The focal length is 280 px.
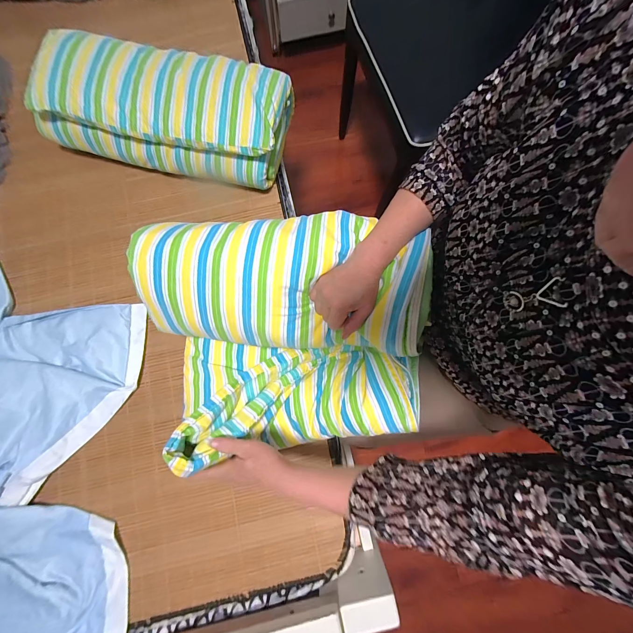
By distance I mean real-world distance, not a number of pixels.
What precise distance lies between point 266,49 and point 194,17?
52.7 cm

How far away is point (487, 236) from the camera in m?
0.27

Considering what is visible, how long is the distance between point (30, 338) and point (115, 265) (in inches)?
8.85

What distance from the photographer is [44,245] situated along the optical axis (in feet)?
2.19

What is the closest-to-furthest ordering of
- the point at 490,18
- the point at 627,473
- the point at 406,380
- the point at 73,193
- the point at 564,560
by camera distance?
the point at 627,473 < the point at 564,560 < the point at 406,380 < the point at 73,193 < the point at 490,18

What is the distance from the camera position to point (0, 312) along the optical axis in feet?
1.94

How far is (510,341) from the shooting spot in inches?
10.27

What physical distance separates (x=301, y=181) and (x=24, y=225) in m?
0.88

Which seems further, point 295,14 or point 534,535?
point 295,14

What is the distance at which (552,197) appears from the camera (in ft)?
0.68

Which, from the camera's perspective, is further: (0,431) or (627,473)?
(0,431)

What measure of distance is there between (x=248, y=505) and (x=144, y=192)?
754mm

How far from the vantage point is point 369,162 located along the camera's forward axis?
1216 mm

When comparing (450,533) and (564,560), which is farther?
(450,533)

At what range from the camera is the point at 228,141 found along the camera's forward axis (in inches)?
21.61

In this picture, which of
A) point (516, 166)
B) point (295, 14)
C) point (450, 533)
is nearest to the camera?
point (516, 166)

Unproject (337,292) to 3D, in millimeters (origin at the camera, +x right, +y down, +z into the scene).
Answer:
(30, -34, 394)

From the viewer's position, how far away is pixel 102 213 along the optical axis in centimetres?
69.2

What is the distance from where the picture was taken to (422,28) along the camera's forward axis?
798mm

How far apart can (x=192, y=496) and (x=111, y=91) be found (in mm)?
836

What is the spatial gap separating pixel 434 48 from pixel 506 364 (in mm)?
1087

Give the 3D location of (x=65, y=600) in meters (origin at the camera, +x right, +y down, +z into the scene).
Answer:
(-0.460, 0.519, 0.504)

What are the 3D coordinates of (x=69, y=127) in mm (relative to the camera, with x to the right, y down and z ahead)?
(-531, -407, 593)
